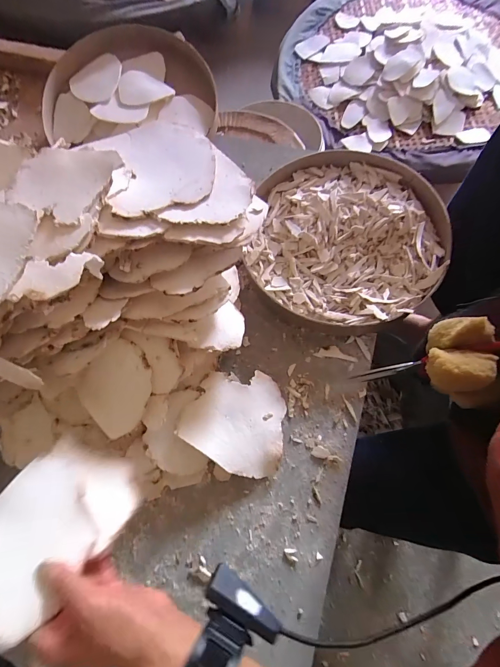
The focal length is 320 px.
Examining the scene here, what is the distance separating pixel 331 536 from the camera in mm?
386

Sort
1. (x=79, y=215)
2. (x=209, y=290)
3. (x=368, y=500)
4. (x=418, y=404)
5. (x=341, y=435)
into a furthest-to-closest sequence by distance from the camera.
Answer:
(x=418, y=404), (x=368, y=500), (x=341, y=435), (x=209, y=290), (x=79, y=215)

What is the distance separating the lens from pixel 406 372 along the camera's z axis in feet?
2.806

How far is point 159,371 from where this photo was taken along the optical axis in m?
0.370

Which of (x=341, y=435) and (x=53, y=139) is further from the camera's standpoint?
(x=53, y=139)

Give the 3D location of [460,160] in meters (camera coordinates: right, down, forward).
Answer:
(0.538, -0.442, 0.817)

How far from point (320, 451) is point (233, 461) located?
0.115 metres

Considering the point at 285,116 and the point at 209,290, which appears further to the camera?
the point at 285,116

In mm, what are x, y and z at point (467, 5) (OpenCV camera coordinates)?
(680, -1028, 1001)

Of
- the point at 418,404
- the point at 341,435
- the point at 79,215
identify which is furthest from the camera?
the point at 418,404

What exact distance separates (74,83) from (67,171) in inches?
16.48

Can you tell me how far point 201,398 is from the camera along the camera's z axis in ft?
1.343

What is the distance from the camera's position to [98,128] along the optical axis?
1.770 ft

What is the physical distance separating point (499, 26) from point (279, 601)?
5.113ft

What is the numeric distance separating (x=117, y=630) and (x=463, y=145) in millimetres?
1134

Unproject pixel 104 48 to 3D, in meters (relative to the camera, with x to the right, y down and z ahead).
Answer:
(-0.256, -0.499, 0.560)

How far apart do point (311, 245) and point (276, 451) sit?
11.89 inches

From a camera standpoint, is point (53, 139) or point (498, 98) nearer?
point (53, 139)

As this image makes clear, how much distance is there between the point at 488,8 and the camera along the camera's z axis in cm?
99.0

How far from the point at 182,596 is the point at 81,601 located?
0.163 metres

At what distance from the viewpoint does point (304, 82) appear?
0.941 m

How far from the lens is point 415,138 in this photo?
858 mm

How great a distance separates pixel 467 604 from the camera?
820 mm
